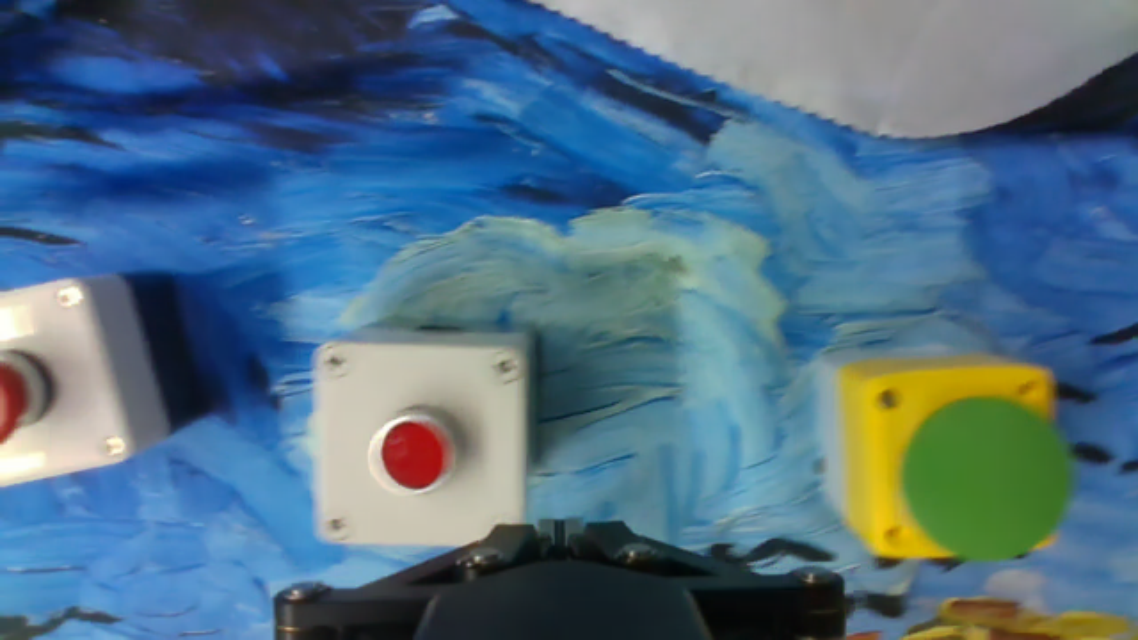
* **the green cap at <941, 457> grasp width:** 6 centimetres
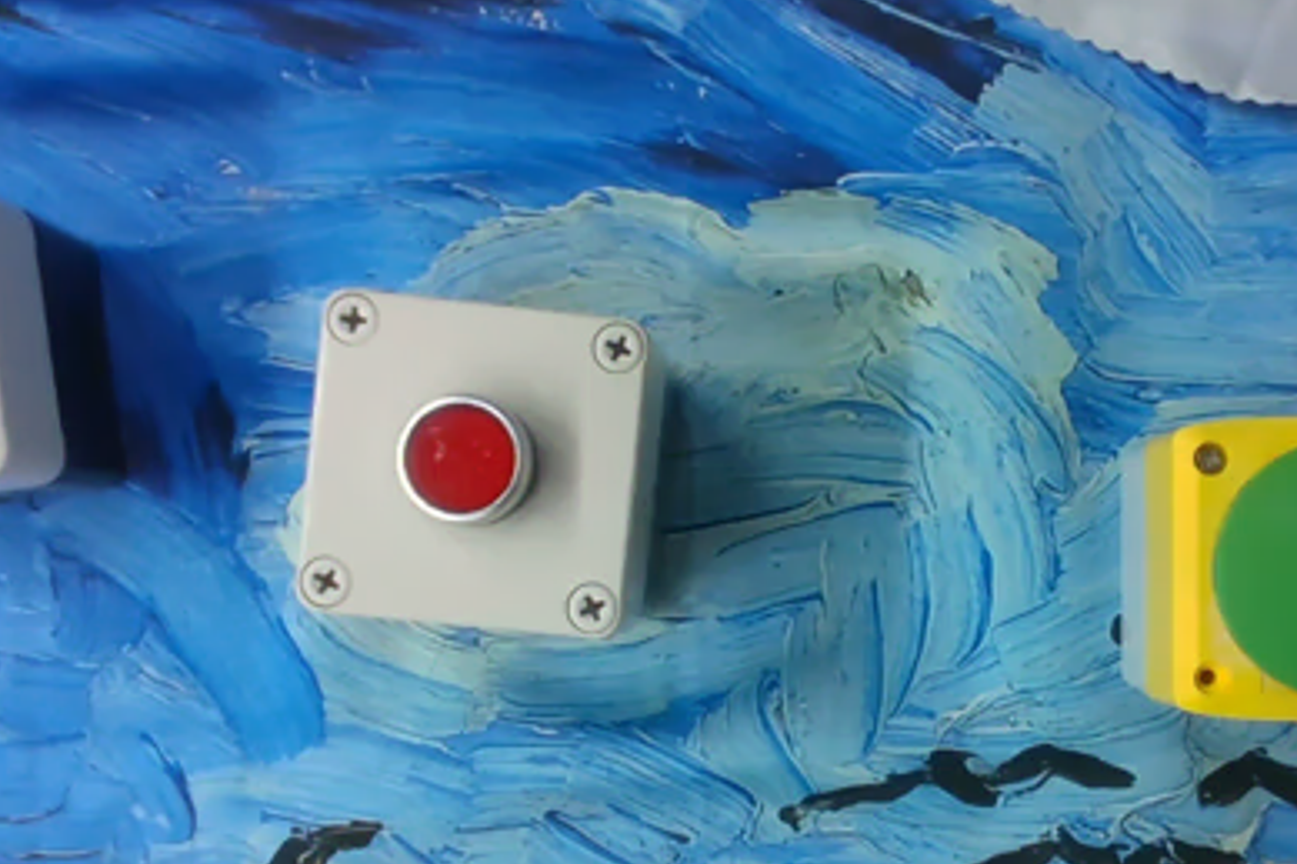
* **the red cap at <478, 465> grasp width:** 3 centimetres
